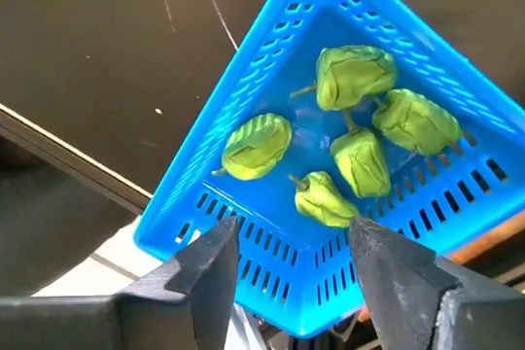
### To align with the stationary gripper, must the green chunk near 414,122 move right?
1: No
2: Yes
1

### Please indicate whether the robot's gripper is to the left or right of the blue basket near 462,190 in the image.
1: left
2: right
1

### Direction in the image for moving the blue basket near 462,190 to the green chunk near 414,122? Select up or down.
1: down
2: up
2

